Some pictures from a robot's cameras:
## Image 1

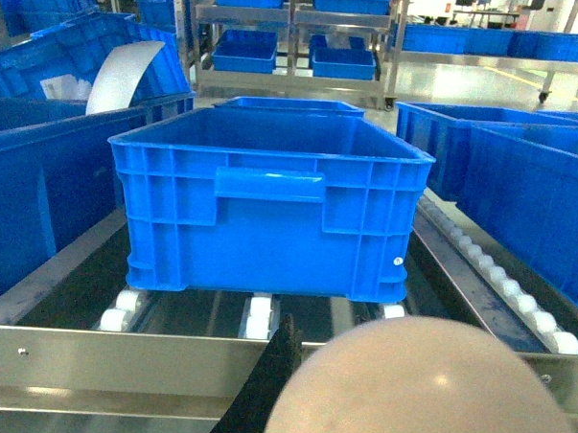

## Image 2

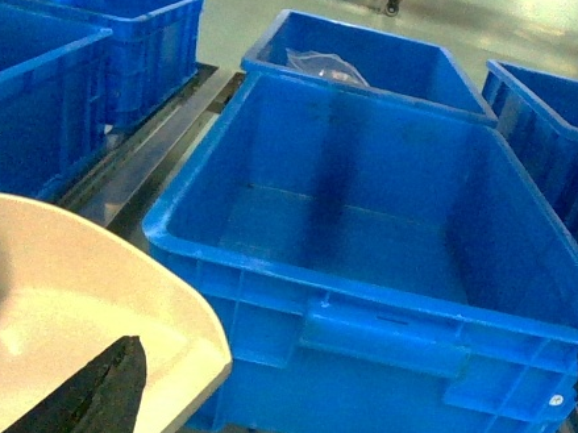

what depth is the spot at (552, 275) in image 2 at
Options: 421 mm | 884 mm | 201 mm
421 mm

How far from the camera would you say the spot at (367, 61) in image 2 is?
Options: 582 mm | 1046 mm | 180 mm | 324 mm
1046 mm

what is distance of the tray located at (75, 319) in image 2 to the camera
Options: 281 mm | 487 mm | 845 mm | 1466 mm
281 mm

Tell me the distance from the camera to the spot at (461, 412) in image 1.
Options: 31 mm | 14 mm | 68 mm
68 mm

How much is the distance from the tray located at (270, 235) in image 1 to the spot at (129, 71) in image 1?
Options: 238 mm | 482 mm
482 mm

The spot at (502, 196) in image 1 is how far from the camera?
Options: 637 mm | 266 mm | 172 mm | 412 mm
637 mm

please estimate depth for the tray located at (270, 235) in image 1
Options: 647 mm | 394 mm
394 mm

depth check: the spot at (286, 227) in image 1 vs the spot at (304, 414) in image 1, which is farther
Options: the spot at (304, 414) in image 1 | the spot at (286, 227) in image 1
the spot at (286, 227) in image 1

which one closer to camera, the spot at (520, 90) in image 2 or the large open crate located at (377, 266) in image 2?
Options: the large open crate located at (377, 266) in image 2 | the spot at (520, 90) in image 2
the large open crate located at (377, 266) in image 2

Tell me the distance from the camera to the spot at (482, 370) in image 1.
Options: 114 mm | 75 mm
75 mm

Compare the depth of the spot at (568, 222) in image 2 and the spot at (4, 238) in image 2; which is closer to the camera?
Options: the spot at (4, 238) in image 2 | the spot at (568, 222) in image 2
the spot at (4, 238) in image 2

